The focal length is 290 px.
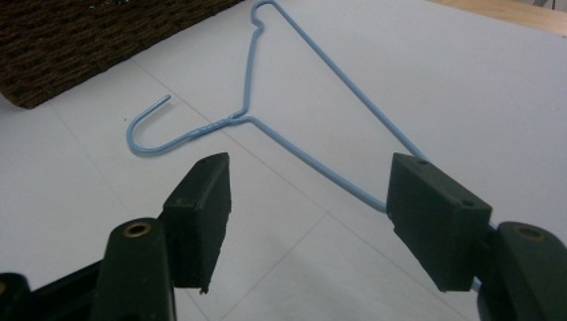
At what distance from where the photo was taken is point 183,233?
0.071 meters

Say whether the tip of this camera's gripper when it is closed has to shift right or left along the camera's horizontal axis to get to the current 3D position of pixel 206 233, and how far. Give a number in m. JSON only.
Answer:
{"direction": "left", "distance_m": 0.028}

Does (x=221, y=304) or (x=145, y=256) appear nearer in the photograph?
(x=145, y=256)

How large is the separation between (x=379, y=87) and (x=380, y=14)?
13.6 cm

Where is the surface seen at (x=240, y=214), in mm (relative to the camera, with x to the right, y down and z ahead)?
(-28, 36, 191)

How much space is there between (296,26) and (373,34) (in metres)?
0.088

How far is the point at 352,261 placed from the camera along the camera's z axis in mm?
166

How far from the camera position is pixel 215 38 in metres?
0.336

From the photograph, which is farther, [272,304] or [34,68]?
[34,68]

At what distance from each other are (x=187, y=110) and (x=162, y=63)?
90 millimetres

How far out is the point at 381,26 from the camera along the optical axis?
0.321 meters

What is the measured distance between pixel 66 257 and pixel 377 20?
14.17 inches

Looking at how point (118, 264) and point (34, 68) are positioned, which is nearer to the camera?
point (118, 264)

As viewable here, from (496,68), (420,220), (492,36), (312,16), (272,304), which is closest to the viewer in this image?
(420,220)

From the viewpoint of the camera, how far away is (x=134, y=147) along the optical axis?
0.235 m

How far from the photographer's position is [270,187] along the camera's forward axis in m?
0.202

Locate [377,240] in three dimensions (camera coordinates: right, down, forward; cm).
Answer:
(5.6, 4.8, 17.2)

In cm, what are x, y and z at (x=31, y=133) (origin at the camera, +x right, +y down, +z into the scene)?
(-22.7, -2.4, 26.1)

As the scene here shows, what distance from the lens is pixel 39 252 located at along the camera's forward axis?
18.7 cm

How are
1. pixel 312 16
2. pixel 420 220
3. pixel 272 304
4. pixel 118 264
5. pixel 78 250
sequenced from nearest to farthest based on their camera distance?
pixel 118 264, pixel 420 220, pixel 272 304, pixel 78 250, pixel 312 16

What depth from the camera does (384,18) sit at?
13.02 inches

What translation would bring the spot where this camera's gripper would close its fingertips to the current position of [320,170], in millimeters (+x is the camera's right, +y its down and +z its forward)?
(18, 1, 95)

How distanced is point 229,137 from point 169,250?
0.177m

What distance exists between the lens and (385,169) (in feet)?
0.665

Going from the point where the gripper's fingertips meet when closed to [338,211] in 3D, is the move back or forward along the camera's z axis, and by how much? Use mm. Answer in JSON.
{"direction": "forward", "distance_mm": 73}

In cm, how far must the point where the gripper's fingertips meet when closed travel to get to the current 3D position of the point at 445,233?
5.2

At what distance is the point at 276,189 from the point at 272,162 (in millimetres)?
24
